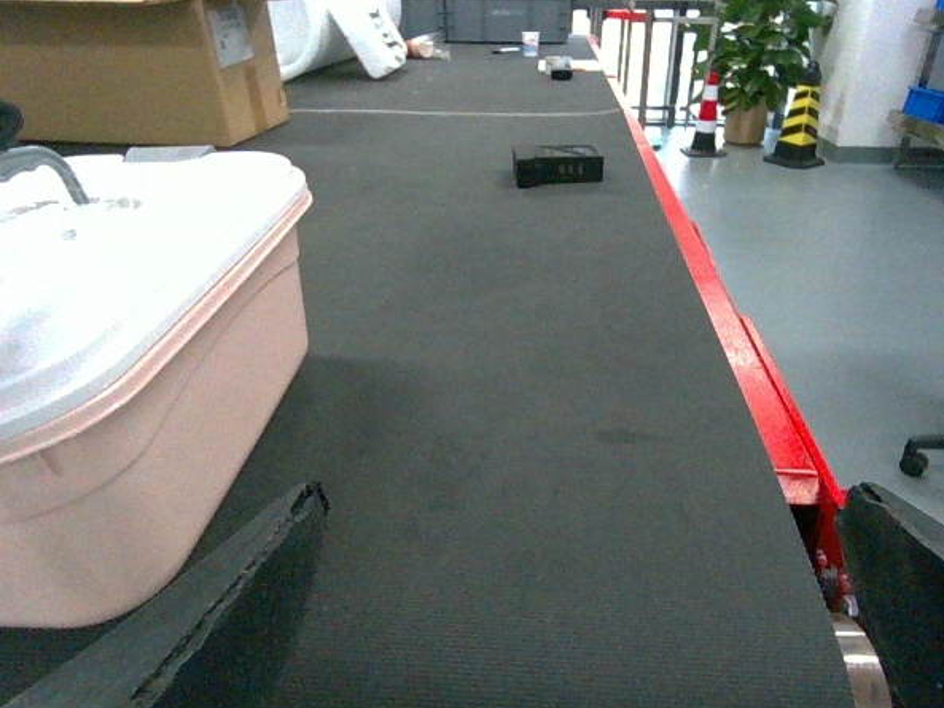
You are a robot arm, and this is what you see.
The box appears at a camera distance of 0.310 m.
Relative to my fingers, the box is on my left.
